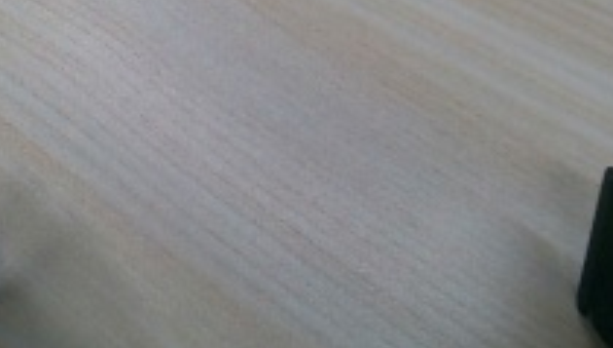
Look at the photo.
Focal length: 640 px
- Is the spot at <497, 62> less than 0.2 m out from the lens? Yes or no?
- Yes
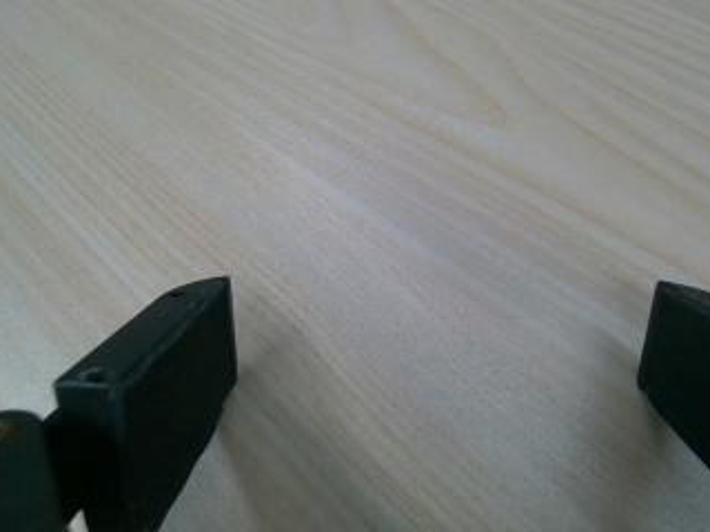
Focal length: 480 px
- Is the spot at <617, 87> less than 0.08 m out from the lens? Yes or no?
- No
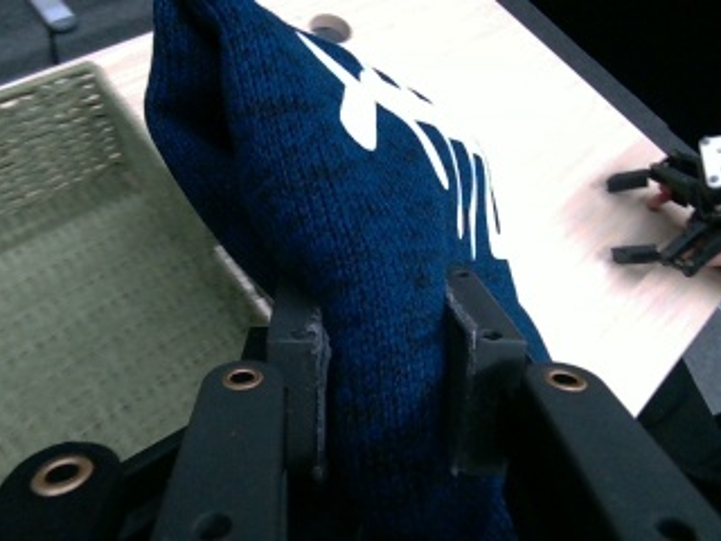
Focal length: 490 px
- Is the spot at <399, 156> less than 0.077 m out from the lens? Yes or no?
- No
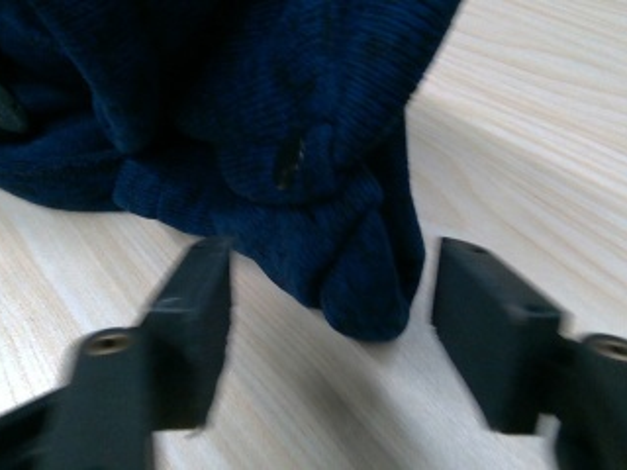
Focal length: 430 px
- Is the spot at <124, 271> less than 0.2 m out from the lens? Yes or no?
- Yes
